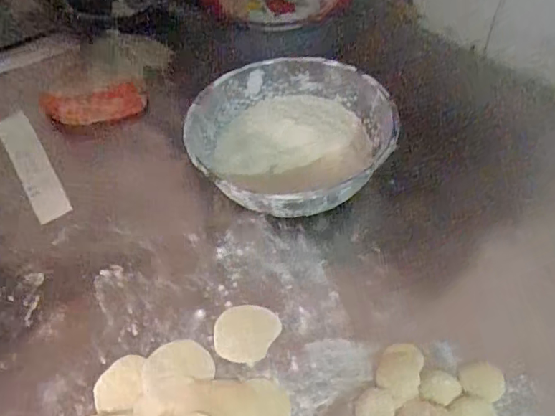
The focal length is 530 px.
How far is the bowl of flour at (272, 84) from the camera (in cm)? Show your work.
Edges: (183, 137), (399, 137)
Physical span ≈ 24.8 cm
Span in pixels = 399 − 183 = 216 px
Distance = focal length × physical span / span in pixels = 530 × 24.8 / 216 = 60.9 cm
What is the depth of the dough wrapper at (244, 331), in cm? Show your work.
Edges: (213, 330), (282, 330)
Physical span ≈ 6.6 cm
Span in pixels = 282 − 213 = 69 px
Distance = focal length × physical span / span in pixels = 530 × 6.6 / 69 = 50.7 cm
